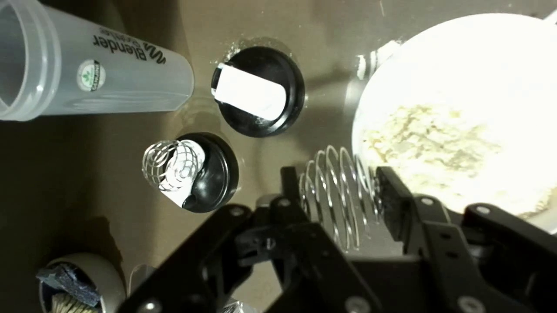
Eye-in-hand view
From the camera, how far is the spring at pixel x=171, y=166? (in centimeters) 34.4
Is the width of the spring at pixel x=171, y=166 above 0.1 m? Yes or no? No
